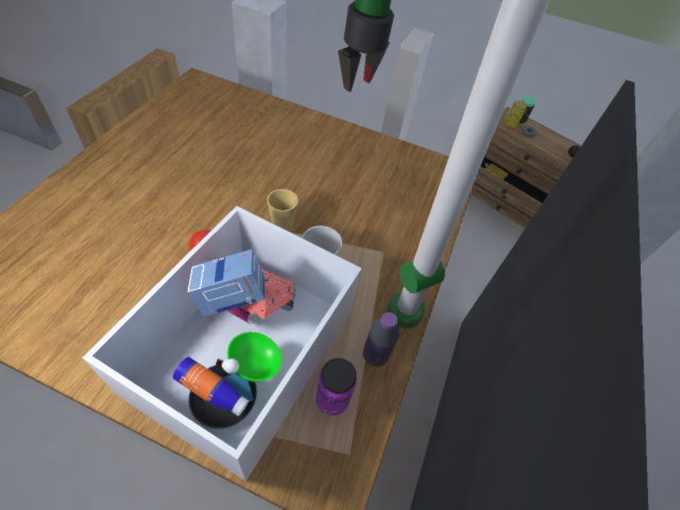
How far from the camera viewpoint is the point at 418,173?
4.240 feet

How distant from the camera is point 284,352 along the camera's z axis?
35.45 inches

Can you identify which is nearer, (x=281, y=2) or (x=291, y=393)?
(x=291, y=393)

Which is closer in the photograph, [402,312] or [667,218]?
[402,312]

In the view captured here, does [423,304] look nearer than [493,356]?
Yes

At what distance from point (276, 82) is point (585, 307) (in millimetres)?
1575

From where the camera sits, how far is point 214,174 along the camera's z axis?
1.202 meters

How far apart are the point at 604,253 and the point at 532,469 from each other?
0.391m

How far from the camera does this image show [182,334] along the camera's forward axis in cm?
90.2

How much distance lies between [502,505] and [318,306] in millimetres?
517

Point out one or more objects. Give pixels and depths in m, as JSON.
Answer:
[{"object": "bottle", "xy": [209, 386], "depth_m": 0.731}, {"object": "jar", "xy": [336, 386], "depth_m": 0.737}, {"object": "cup", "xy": [283, 203], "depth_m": 1.080}]

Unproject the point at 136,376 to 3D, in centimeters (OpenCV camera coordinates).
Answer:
(-39.7, 23.7, 83.7)

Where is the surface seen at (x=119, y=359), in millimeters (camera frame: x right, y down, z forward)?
(-390, 185, 760)

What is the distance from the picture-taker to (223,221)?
882 mm

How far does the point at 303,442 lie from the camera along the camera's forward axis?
0.800 metres

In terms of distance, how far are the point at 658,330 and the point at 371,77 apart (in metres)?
2.029

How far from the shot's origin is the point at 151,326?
2.643 feet

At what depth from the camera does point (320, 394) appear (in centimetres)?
78.3
